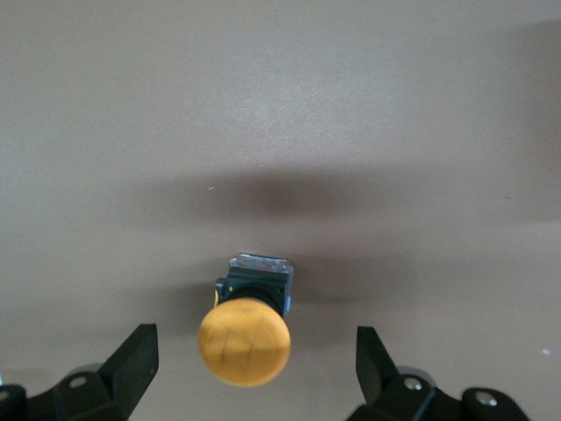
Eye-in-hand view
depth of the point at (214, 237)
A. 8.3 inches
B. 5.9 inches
A. 8.3 inches
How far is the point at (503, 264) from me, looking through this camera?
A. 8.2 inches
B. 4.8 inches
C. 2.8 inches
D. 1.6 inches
A. 8.2 inches
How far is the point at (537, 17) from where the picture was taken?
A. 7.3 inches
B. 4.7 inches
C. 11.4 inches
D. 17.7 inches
A. 7.3 inches
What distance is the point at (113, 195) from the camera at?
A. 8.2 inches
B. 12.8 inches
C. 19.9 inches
A. 8.2 inches
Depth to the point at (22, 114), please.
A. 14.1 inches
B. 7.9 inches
B. 7.9 inches
